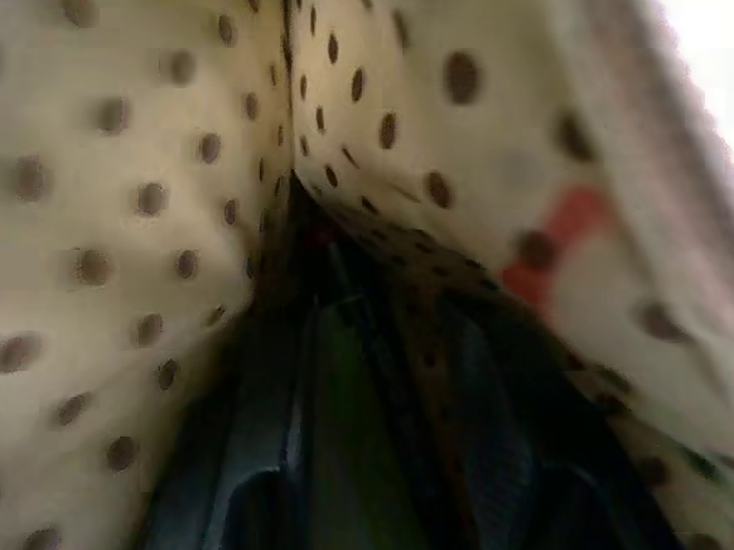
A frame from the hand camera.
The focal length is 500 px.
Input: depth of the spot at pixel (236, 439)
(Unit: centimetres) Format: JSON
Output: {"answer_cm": 6}
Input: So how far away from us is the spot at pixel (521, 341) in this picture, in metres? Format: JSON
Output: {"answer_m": 0.07}
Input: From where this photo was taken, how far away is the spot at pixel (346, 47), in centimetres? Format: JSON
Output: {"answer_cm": 7}
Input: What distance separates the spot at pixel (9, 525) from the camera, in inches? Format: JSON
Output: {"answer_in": 2}
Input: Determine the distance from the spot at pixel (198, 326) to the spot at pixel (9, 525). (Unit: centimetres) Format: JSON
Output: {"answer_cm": 3}
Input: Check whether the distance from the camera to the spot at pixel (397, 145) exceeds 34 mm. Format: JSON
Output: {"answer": true}
